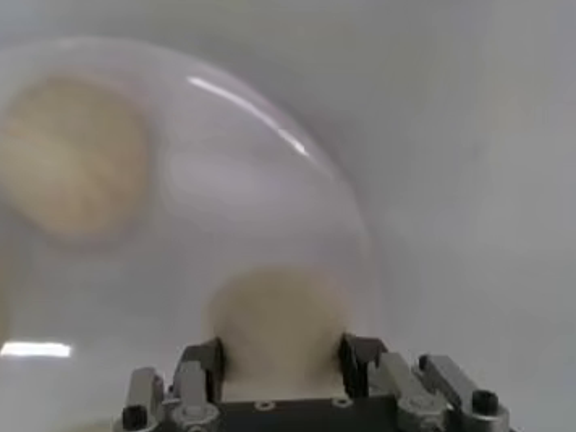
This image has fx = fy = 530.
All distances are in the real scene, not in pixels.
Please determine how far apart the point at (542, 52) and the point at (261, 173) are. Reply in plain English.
The distance from the point at (542, 52) to the point at (261, 173) is 0.234 m.

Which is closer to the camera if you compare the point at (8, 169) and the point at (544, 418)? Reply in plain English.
Between the point at (8, 169) and the point at (544, 418), the one closer to the camera is the point at (8, 169).

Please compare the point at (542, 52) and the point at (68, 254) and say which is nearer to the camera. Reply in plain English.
Out of the point at (542, 52) and the point at (68, 254), closest to the camera is the point at (68, 254).

